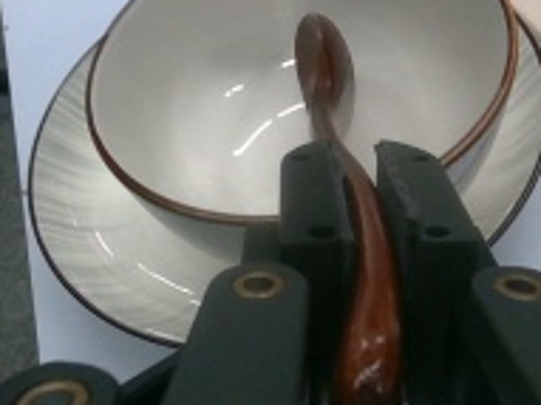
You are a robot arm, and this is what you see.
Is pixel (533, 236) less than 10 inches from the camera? Yep.
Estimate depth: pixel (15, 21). About 13.5 inches.
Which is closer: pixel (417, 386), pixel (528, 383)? Pixel (528, 383).
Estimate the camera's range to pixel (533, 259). About 7.5 inches.
